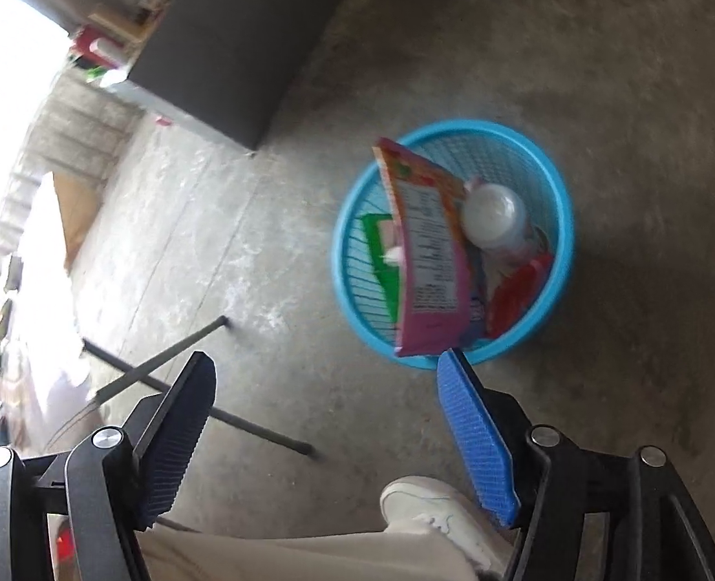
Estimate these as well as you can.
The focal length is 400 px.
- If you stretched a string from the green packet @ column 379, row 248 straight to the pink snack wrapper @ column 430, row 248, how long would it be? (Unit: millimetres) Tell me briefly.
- It's about 96 millimeters.
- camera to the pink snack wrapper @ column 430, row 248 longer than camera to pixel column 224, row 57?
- no
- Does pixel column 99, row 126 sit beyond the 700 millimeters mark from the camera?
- yes
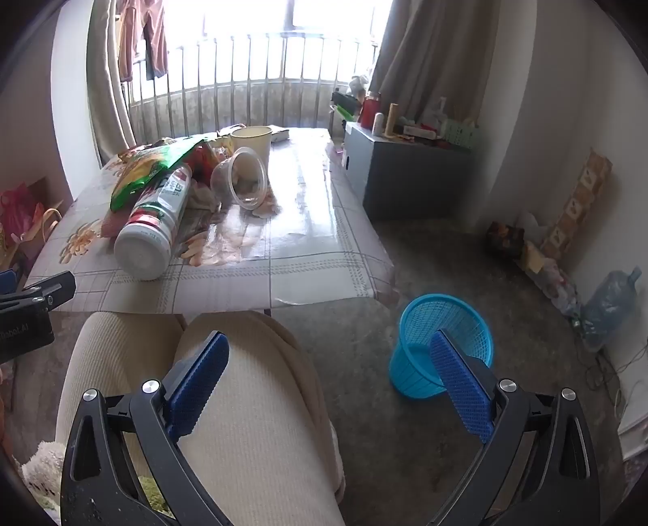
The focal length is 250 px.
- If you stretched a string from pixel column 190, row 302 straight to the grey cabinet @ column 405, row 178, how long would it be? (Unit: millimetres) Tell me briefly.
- It's about 1054 millimeters.
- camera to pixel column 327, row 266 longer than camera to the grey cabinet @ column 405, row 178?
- no
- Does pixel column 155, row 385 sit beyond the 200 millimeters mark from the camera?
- no
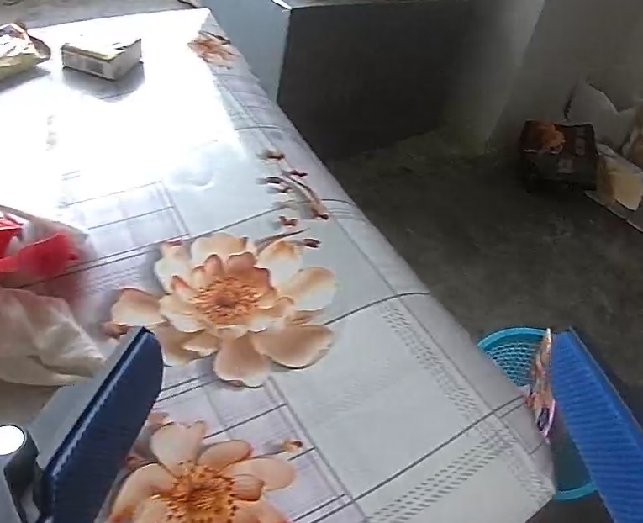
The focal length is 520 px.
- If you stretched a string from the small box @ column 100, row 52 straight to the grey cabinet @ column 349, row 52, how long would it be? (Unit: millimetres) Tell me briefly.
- It's about 673 millimeters.
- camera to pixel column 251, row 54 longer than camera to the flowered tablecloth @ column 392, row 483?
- yes
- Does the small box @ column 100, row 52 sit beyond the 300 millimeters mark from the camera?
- yes
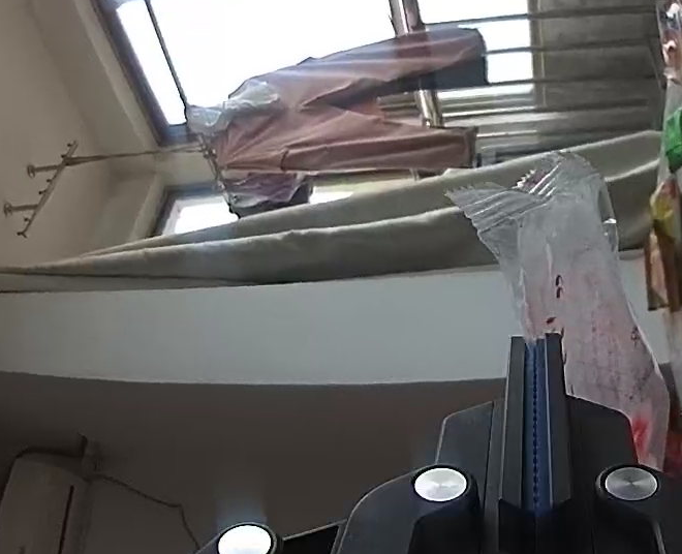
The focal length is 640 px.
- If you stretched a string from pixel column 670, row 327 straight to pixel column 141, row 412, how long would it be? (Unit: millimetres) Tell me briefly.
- It's about 1413 millimeters.
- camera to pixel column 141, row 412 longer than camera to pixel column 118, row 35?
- no
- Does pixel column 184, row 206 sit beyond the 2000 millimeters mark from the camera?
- yes
